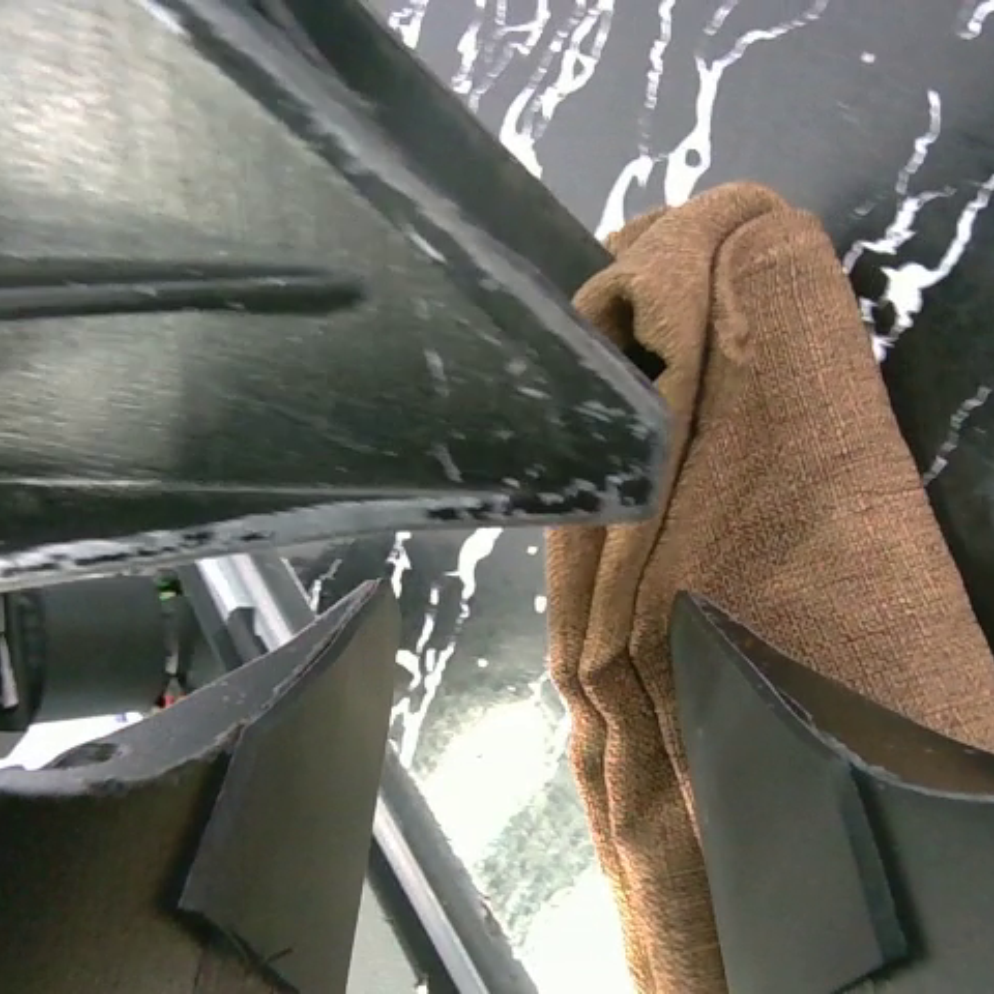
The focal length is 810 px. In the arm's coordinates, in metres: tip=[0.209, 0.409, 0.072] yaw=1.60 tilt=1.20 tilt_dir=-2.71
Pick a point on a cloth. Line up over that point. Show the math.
Cloth: at (796, 518)
Where the gripper would land: (540, 611)
Offset right in the picture ~ 0.040 m
Offset up in the picture ~ 0.016 m
Picture right, in the arm's axes = (cos(yaw), sin(yaw)) = (cos(1.60), sin(1.60)) = (-0.029, 1.000)
Picture up, in the arm's axes = (-sin(yaw), cos(yaw)) = (-1.000, -0.029)
Move = offset right * picture right + offset up * picture up = 0.040 * (-0.029, 1.000) + 0.016 * (-1.000, -0.029) = (-0.017, 0.040) m
Goal = tip + move = (0.209, 0.409) + (-0.017, 0.040) = (0.192, 0.449) m
Distance to move = sqrt((-0.017)**2 + 0.040**2) = 0.043 m
Lined up already (within 0.02 m)? 0.043 >= 0.02, so no
